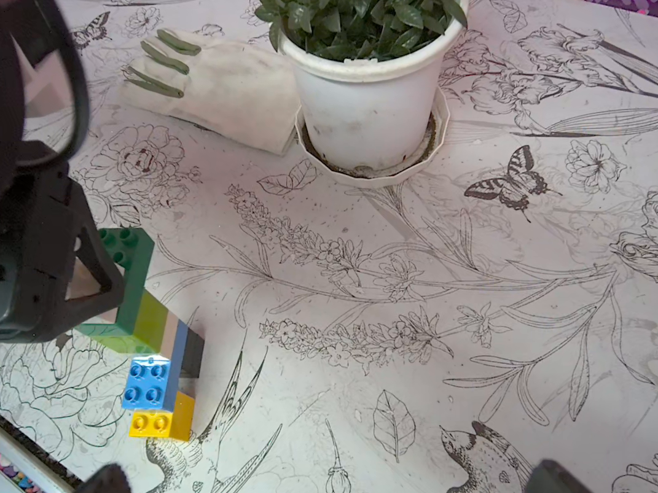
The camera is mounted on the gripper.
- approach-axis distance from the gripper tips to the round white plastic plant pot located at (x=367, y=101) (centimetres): 30.1
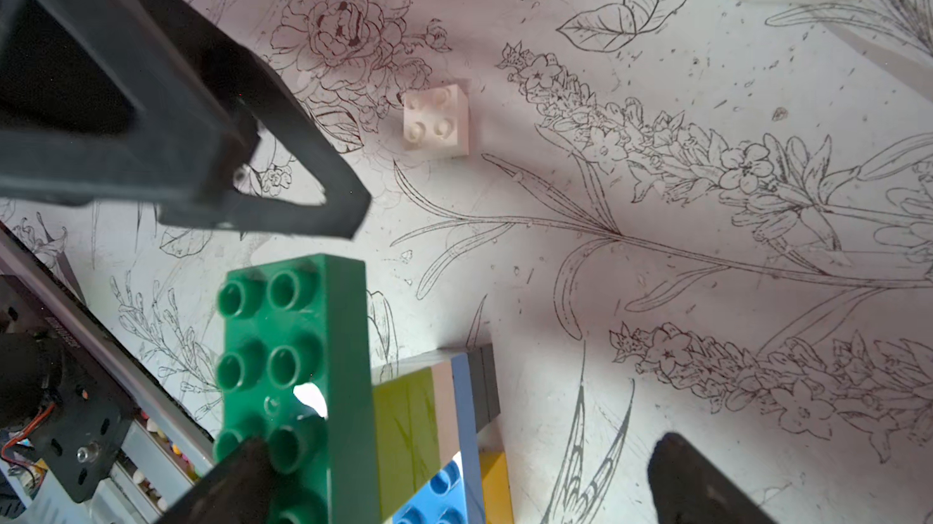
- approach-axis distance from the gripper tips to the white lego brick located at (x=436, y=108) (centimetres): 16.9
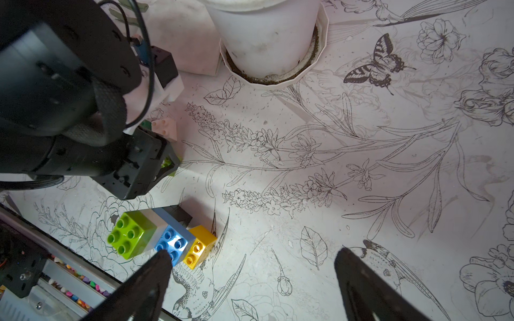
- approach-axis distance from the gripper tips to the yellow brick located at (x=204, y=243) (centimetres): 9.5
